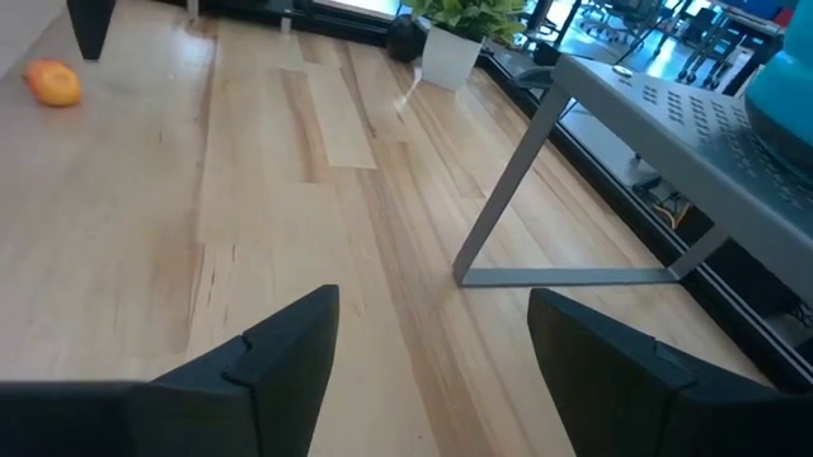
Q1. Pulling the small grey metal stand @ (681, 125) to centre it in the picture: is the trailing edge its right or left side?
1) left
2) right
A1. 2

Q2. If someone said the camera shows the small round yellow-orange fruit @ (55, 86) on the gripper's right, would you disagree or agree?
1) disagree
2) agree
A2. 1

Q3. To tow the small round yellow-orange fruit @ (55, 86) further from the centre of the photo, which side of it should the rope be tied to, left or right?
1) left
2) right
A3. 1

